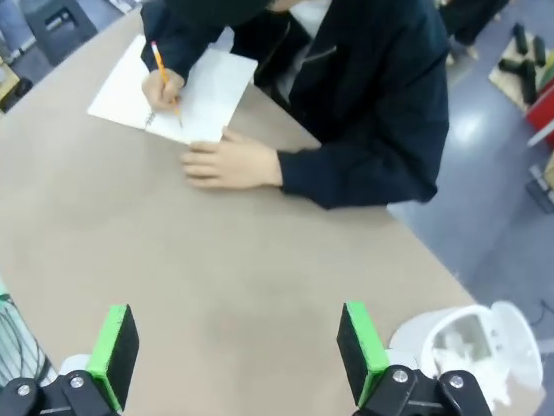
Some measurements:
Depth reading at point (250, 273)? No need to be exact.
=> 549 mm.
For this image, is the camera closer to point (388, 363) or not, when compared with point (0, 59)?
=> Yes.
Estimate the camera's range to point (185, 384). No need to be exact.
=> 494 mm.
